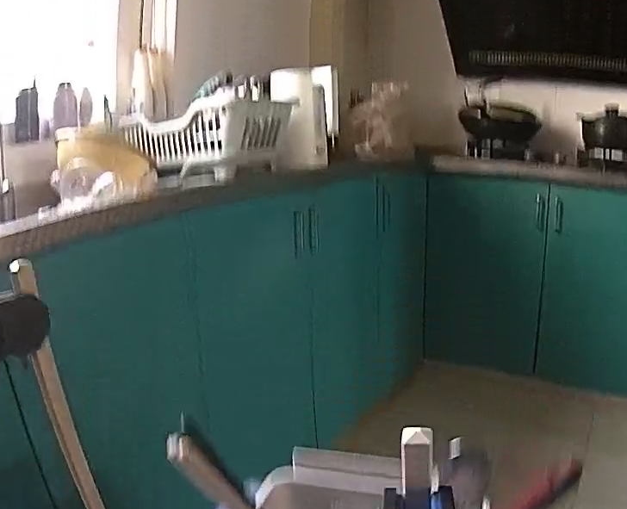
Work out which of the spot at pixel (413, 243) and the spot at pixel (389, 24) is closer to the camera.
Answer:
the spot at pixel (413, 243)
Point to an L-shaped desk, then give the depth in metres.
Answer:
(221, 191), 0.99 m
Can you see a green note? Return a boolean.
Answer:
false
